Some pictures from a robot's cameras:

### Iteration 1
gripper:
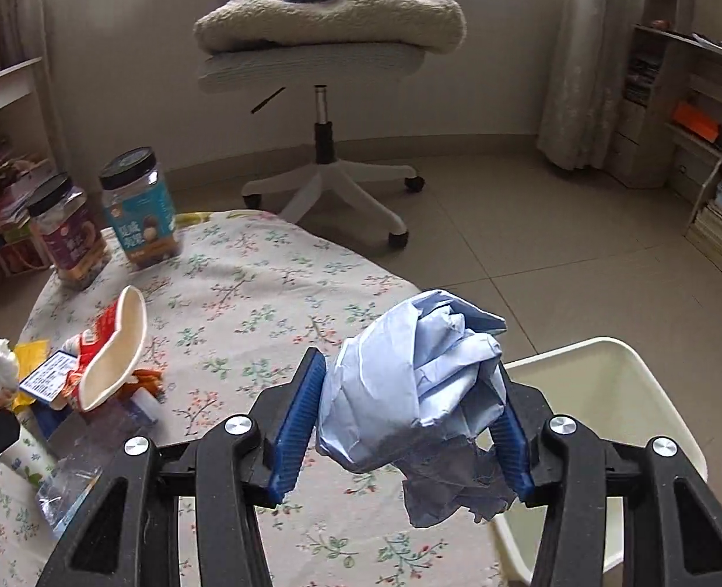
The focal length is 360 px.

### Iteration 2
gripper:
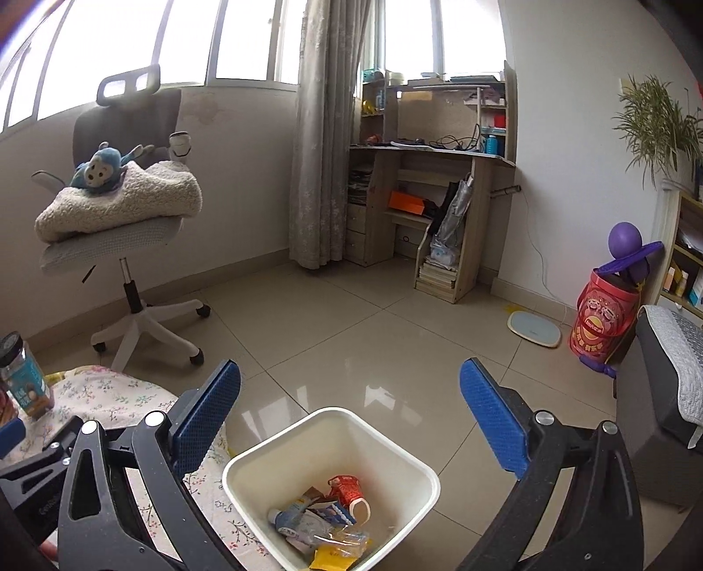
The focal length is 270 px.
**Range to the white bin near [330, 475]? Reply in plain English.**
It's 424 mm away.

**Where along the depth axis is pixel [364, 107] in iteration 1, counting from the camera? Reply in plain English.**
Roughly 1230 mm.

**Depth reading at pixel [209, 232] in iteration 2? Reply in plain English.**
Pixel [209, 232] in iteration 2 sits about 1258 mm away.

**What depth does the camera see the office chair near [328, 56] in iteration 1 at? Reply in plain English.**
Maybe 559 mm.

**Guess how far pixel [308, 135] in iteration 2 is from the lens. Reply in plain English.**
It's about 1163 mm away.

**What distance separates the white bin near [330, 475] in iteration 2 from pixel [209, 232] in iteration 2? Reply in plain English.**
Around 1262 mm.

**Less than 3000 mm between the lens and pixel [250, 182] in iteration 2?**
Yes.

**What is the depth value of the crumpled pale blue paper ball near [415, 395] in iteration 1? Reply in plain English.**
The depth is 78 mm.

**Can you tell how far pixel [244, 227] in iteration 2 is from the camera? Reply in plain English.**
Looks like 1395 mm.

